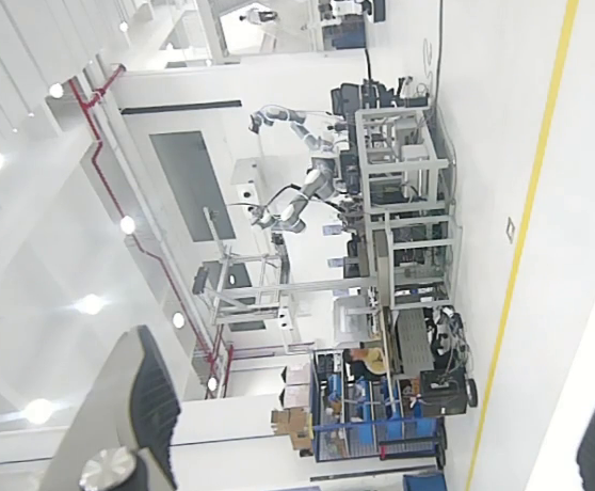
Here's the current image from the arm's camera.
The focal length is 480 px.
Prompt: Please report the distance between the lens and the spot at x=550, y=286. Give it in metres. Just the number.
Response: 2.14

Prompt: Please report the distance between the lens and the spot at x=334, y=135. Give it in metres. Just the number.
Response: 4.51

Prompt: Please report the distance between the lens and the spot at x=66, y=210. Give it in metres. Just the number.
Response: 5.81

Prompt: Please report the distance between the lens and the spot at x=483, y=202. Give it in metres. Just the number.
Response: 3.24

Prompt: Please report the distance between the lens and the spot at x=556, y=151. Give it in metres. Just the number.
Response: 2.06

